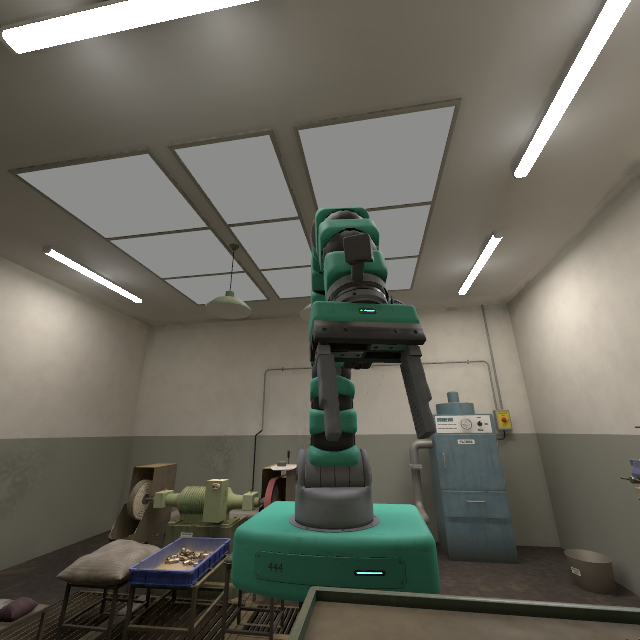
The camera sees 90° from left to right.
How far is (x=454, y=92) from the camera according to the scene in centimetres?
154.9

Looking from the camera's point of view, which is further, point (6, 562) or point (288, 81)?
point (6, 562)

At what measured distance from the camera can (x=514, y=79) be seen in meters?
1.49

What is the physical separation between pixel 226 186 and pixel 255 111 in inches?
23.55

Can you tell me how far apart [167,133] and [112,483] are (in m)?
4.26

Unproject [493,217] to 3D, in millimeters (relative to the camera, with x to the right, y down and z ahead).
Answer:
(1351, -798, 2462)

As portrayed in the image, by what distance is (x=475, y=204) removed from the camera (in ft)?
7.61

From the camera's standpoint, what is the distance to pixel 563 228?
260.4 centimetres

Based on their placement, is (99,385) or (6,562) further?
(99,385)

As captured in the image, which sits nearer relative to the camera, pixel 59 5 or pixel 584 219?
pixel 59 5

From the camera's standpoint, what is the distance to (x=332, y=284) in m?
0.35

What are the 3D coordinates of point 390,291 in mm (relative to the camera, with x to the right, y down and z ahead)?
(829, -335, 3719)

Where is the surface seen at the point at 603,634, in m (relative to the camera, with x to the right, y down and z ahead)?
(0.261, 0.290, 0.292)

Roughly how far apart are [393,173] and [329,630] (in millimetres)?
2170

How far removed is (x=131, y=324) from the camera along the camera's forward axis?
4522 millimetres

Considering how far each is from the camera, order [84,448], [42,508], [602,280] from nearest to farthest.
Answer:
[602,280] → [42,508] → [84,448]

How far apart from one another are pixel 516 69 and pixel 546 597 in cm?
333.3

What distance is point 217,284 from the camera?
3524mm

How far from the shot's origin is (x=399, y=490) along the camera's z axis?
3.64 meters

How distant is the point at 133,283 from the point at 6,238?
3.450 ft

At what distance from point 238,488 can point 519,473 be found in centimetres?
327.8

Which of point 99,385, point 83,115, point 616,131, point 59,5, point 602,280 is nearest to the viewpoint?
point 59,5

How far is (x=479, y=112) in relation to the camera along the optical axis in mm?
1648
